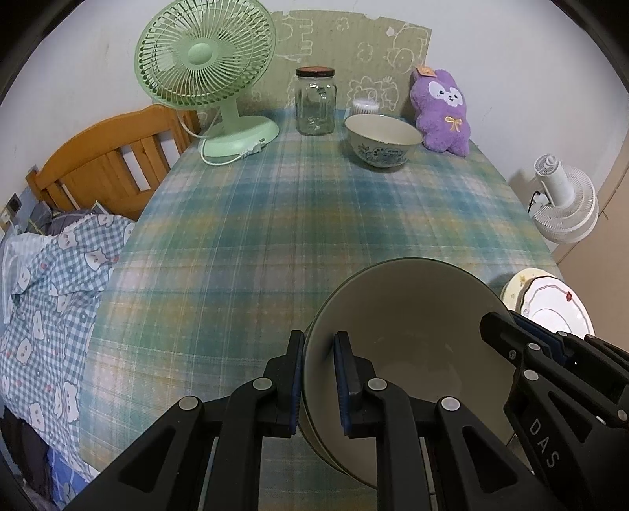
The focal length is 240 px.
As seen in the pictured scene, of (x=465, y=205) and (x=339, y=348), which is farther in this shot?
(x=465, y=205)

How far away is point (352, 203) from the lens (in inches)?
12.29

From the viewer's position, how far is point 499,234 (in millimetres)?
293

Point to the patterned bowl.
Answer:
(383,140)

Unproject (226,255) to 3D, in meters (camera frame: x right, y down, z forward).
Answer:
(-0.105, -0.021, 0.263)

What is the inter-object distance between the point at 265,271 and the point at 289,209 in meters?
0.098

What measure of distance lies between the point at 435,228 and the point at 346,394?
282 millimetres

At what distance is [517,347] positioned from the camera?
86 millimetres

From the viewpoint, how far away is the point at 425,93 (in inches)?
14.38

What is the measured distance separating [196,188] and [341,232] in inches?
9.66

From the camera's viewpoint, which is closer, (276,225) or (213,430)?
(213,430)

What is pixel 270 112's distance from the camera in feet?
1.591

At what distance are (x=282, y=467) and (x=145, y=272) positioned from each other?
10.41 inches

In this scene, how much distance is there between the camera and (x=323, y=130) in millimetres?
419

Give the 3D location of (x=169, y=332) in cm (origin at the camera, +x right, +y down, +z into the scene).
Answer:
(-15.2, 6.0, 21.0)

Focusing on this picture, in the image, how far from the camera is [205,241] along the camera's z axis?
0.274m

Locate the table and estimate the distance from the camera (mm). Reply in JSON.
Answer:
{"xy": [274, 219], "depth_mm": 294}

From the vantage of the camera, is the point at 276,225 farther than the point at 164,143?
No

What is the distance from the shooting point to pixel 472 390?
12.0 centimetres

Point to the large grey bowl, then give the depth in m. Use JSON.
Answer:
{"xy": [409, 314], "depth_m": 0.146}
